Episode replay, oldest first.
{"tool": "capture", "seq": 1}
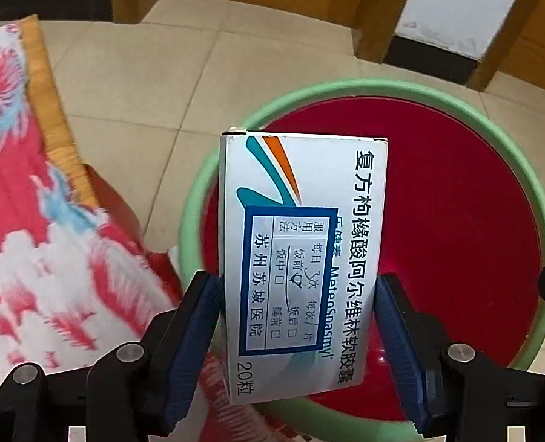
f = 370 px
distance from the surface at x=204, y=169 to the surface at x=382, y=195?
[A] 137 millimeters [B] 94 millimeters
[A]
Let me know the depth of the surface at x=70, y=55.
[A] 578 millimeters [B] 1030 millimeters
[B]
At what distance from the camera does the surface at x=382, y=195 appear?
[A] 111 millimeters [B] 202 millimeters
[A]
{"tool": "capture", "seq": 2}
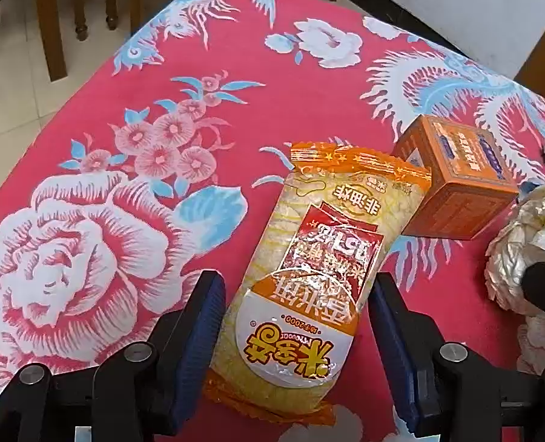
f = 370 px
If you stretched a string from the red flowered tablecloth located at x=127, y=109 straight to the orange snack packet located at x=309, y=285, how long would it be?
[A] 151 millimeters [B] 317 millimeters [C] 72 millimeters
[A]
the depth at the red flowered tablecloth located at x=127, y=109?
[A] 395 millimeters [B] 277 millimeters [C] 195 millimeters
[C]
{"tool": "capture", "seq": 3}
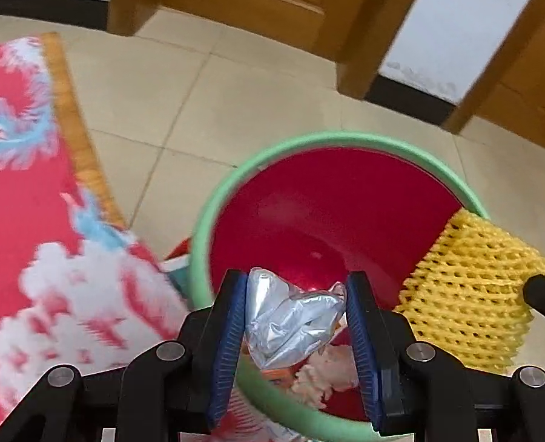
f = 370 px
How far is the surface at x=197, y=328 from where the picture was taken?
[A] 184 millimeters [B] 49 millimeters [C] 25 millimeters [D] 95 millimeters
[D]
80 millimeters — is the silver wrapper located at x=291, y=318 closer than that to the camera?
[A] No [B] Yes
[A]
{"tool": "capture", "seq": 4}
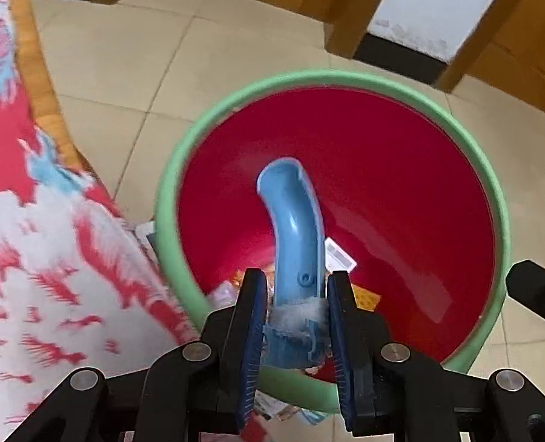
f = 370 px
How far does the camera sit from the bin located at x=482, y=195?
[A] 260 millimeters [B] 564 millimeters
[A]
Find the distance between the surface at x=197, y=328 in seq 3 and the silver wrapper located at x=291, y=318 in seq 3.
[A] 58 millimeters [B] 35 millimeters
[B]
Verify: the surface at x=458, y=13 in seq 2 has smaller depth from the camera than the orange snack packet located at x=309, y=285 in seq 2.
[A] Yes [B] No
[B]
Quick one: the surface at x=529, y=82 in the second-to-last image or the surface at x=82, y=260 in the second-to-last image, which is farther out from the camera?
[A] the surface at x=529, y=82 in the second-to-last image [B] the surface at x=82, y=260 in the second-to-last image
[A]
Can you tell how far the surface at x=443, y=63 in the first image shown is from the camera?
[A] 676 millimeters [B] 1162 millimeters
[B]
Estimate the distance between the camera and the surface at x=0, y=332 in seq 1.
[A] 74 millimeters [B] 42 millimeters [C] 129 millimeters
[C]
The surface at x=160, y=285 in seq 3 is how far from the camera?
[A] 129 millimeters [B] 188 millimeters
[B]
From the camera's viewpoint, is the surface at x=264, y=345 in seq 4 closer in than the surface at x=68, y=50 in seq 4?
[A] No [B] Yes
[B]
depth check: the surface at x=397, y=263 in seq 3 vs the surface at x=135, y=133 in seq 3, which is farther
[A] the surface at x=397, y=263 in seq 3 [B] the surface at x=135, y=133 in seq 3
[B]
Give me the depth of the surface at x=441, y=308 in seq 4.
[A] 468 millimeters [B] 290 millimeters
[B]
